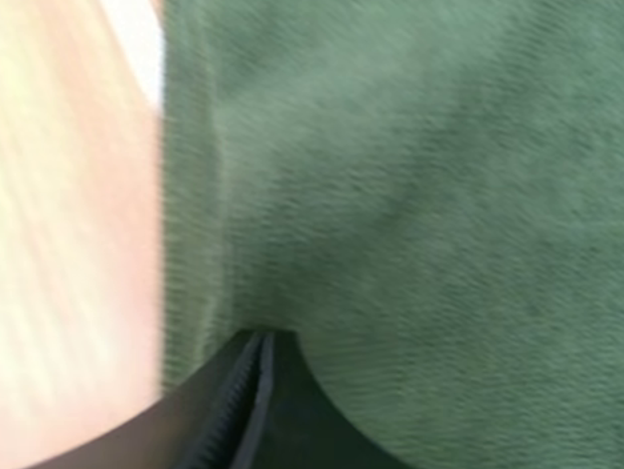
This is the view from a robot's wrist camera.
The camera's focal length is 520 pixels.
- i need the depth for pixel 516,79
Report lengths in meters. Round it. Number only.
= 0.14
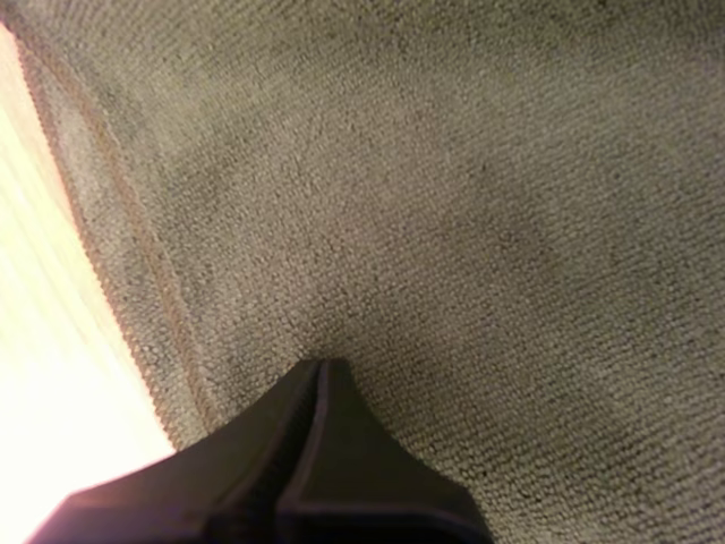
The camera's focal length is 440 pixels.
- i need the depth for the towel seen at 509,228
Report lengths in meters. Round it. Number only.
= 0.16
